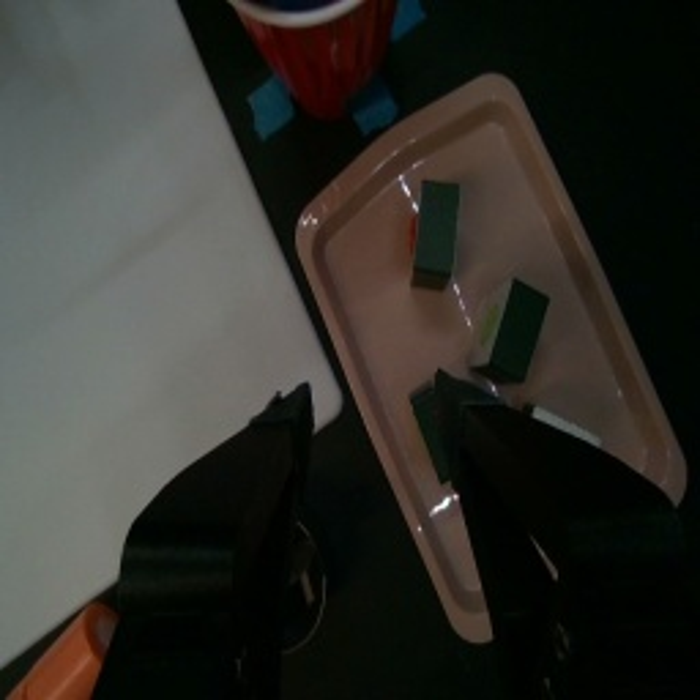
<question>Depth difference? the spot at pixel <83, 395> vs. the spot at pixel <132, 630>. Report lengths in millimetres.</question>
<answer>194 mm</answer>
<question>What's the depth of the pink tray at <504, 190> in this frame (millimetres)?</question>
<answer>253 mm</answer>
<question>Give me the range from the camera to the spot at pixel <255, 373>. Report lengths in millimetres.</question>
<answer>257 mm</answer>
<question>Estimate how far the spot at pixel <132, 630> lies from the pink tray at <504, 190> in the physical scene. Report lengths in millimetres.</question>
<answer>247 mm</answer>
<question>As seen in the photo, which lies farther from the camera: the spot at pixel <531, 529> or the spot at pixel <422, 370>?</question>
<answer>the spot at pixel <422, 370></answer>
<question>Compute the depth of the spot at pixel <477, 589> in camera coordinates. Report lengths in millimetres.</question>
<answer>247 mm</answer>
<question>Estimate the camera's range to the spot at pixel <356, 113>. Report lengths in millimetres.</question>
<answer>260 mm</answer>
<question>Can you estimate how far the spot at pixel <531, 529> is from the spot at pixel <255, 373> (millimetres)?</question>
<answer>198 mm</answer>
